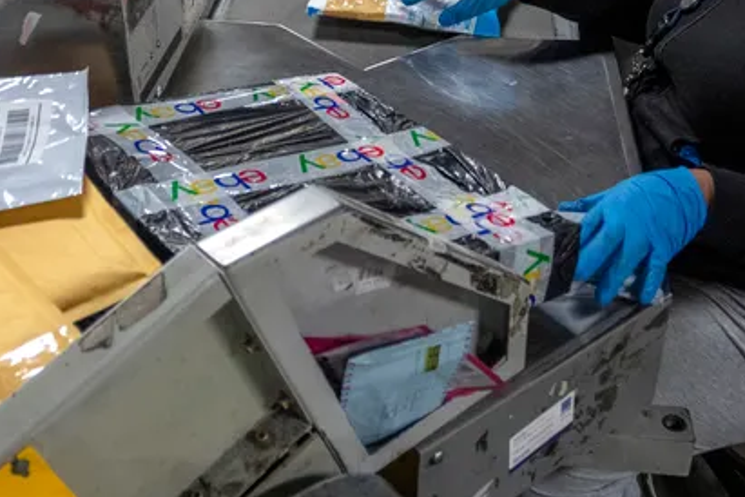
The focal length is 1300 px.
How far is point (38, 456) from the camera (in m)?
0.842
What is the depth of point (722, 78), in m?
1.435
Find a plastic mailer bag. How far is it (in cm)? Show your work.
Location: (327, 151)
Edges: (93, 129), (575, 225)
Size in pixels = √((575 − 93)² + (225 − 129)²) = 491 px
True size ≈ 47.9 cm
Distance = focal length × true size ÷ size in pixels = 1300 × 47.9 ÷ 491 = 126.8 cm
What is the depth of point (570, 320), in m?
1.257
